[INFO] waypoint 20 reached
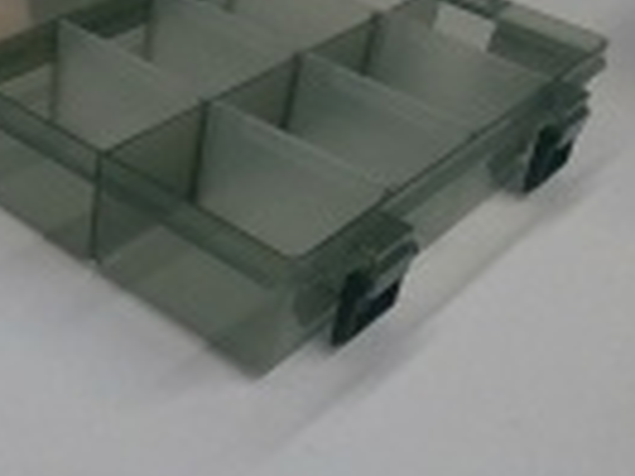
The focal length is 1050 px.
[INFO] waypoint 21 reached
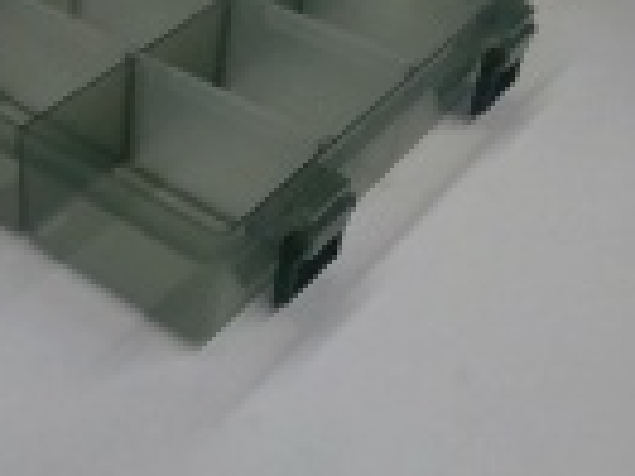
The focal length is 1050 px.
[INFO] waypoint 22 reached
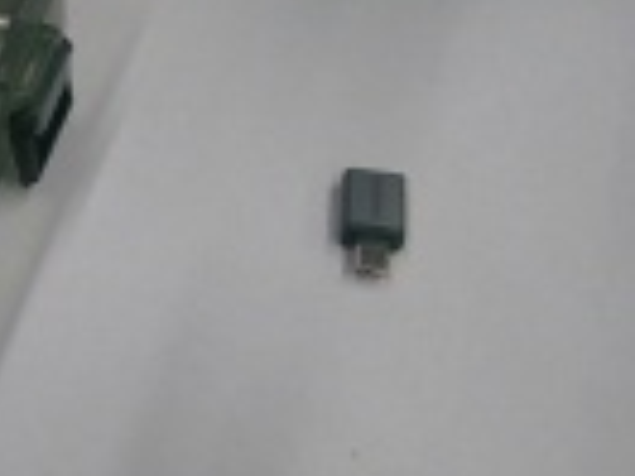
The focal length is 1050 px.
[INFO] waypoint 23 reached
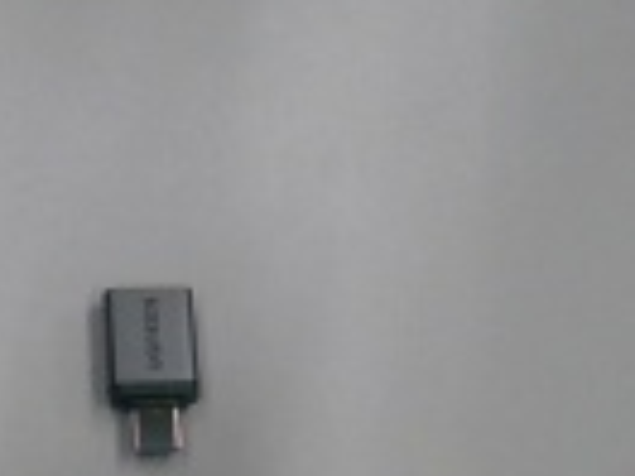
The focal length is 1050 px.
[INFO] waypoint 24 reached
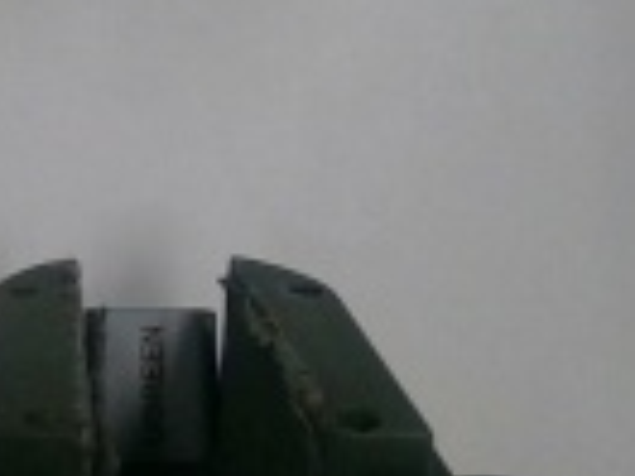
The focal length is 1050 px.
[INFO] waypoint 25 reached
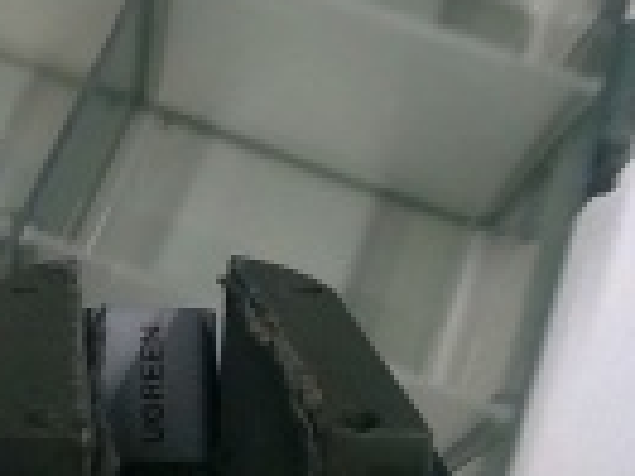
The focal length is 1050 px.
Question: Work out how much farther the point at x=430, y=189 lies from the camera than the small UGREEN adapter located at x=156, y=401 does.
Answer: 9.3 cm.

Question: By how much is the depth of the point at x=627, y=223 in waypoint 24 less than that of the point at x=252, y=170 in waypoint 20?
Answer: 17.3 cm.

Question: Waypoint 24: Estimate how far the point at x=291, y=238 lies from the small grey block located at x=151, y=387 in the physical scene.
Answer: 4.4 cm.

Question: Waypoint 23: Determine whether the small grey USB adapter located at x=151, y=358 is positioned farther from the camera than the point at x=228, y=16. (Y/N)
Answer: N.

